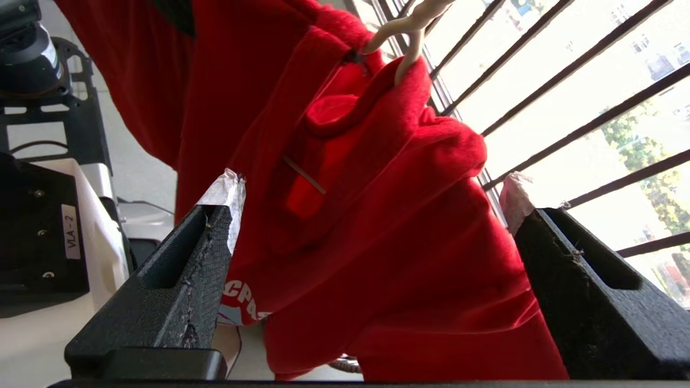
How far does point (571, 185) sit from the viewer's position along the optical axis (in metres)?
0.809

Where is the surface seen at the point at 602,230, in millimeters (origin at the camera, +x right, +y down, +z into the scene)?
(562, 81, 767)

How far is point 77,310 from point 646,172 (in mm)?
922

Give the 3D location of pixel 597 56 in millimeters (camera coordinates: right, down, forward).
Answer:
(524, -291, 730)

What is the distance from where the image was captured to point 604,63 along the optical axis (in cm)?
72.4

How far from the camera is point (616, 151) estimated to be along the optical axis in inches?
28.62

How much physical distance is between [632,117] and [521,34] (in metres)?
0.320

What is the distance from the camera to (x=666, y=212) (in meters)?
0.674

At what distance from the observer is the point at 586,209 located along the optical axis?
78.8 centimetres

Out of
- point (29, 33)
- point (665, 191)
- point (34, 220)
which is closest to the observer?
point (34, 220)

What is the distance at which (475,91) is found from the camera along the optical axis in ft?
3.270

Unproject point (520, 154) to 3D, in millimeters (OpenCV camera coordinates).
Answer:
(449, -105, 911)

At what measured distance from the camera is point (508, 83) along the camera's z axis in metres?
0.911

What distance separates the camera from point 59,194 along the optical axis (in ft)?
0.984

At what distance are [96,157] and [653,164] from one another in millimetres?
1010

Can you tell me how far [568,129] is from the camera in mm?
802

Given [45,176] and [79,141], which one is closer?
[45,176]

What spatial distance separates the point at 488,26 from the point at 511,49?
102 millimetres

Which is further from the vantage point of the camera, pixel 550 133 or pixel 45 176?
pixel 550 133

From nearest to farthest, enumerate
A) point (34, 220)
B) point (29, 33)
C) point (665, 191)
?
point (34, 220), point (29, 33), point (665, 191)

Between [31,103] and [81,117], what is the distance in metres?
0.064

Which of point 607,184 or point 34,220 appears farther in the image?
point 607,184

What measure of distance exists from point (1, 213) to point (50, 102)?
1.205ft
